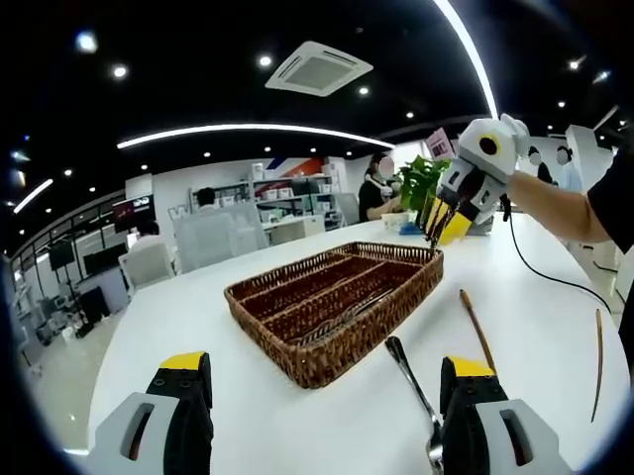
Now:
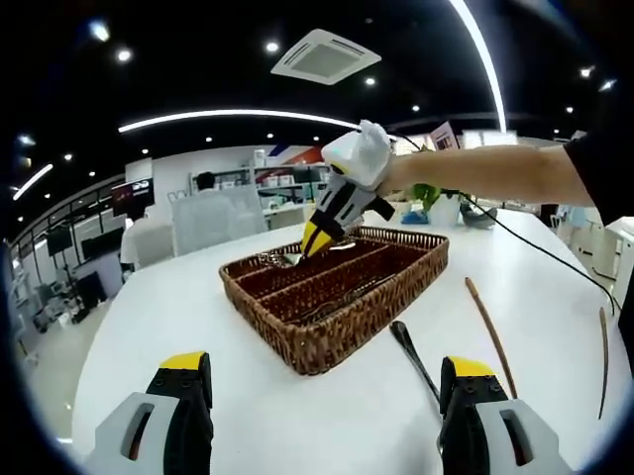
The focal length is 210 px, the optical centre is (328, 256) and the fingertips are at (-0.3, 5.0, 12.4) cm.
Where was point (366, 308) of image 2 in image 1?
[361, 326]
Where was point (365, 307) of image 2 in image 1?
[360, 326]
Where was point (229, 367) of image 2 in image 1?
[235, 383]
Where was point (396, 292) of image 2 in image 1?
[390, 310]
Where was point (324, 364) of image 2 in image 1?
[324, 379]
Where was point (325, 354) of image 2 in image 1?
[325, 370]
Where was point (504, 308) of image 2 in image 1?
[497, 320]
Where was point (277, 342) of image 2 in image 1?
[281, 360]
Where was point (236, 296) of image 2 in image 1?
[241, 318]
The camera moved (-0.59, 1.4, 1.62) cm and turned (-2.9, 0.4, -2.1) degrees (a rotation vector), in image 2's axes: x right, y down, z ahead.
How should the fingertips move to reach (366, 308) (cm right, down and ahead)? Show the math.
Same point in image 1: (361, 326)
Lens distortion: small
Without the rotation = (361, 326) rotated by (2.9, -0.4, 2.1) degrees = (357, 315)
Shift in x = 357 − 366 = -9 px, too small to triangulate
Depth by eye ≈ 18.6 cm
Right of the camera = (x − centre x) × depth ÷ focal length = (366 − 328) × 18.6 ÷ 210 = 3.4 cm
Down from the camera = (y − centre y) × depth ÷ focal length = (308 − 256) × 18.6 ÷ 210 = 4.6 cm
Offset = (right, down, depth) − fingertips = (3.4, 4.6, 18.6) − (-0.3, 5.0, 12.4) = (3.7, -0.4, 6.2) cm
If I closed now, would that point be between the fingertips? no
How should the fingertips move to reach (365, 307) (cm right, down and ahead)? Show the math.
Same point in image 1: (360, 326)
Lens distortion: small
Without the rotation = (360, 326) rotated by (2.9, -0.4, 2.1) degrees = (356, 315)
Shift in x = 356 − 365 = -9 px, too small to triangulate
Depth by eye ≈ 18.5 cm
Right of the camera = (x − centre x) × depth ÷ focal length = (365 − 328) × 18.5 ÷ 210 = 3.3 cm
Down from the camera = (y − centre y) × depth ÷ focal length = (307 − 256) × 18.5 ÷ 210 = 4.5 cm
Offset = (right, down, depth) − fingertips = (3.3, 4.5, 18.5) − (-0.3, 5.0, 12.4) = (3.6, -0.5, 6.1) cm
If I closed now, would that point be between the fingertips? no
